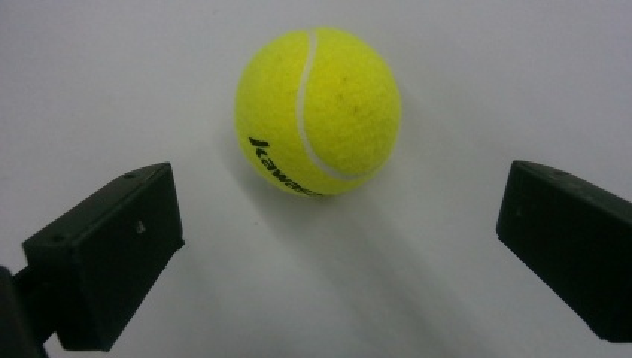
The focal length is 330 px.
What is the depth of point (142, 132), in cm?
17.2
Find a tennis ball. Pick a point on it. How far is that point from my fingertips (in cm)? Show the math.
Where the fingertips would meet: at (341, 197), depth ≈ 11.2 cm
Tennis ball: at (319, 103), depth ≈ 10.4 cm
Ahead = object depth − fingertip depth = 10.4 − 11.2 = -0.8 cm
Right of the fingertips ≈ -0.7 cm
Down from the fingertips ≈ -3.1 cm
Straight-line distance = √(ahead² + right² + down²) = √((-0.8)² + (-0.7)² + (-3.1)²) = 3.3 cm
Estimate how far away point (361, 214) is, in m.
0.154
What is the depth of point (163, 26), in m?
0.199
